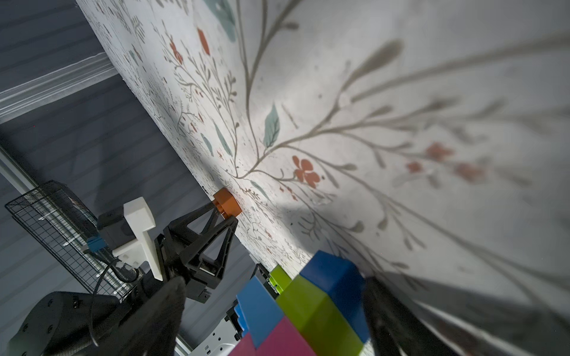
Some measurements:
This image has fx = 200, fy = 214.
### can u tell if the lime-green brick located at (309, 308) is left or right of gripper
right

